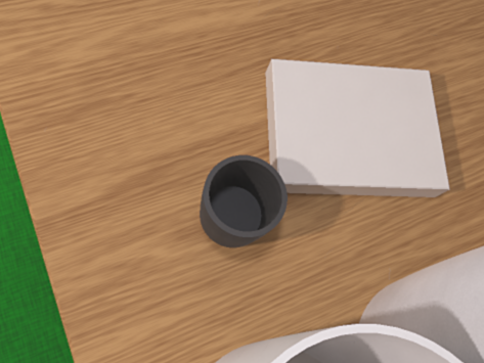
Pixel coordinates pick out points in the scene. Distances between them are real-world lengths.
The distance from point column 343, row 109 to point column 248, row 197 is 8.9 cm.
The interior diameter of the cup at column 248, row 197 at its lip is 4.2 cm.
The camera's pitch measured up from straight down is 21 degrees.
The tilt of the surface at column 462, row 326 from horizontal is 90 degrees.
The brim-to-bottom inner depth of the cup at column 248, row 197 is 4.3 cm.
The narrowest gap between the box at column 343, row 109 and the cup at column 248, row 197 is 0.8 cm.
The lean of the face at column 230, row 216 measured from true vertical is 90 degrees.
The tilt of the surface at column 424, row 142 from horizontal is 0 degrees.
